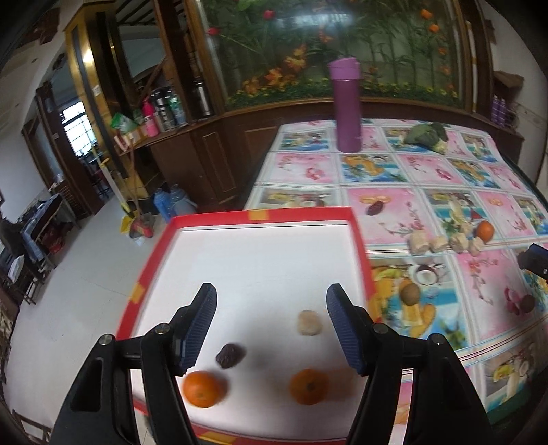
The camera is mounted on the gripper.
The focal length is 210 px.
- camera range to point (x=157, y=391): 0.042 metres.
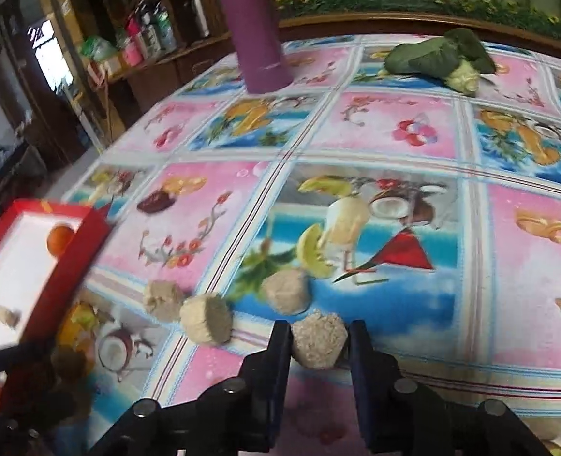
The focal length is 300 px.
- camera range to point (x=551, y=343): 0.092 metres.
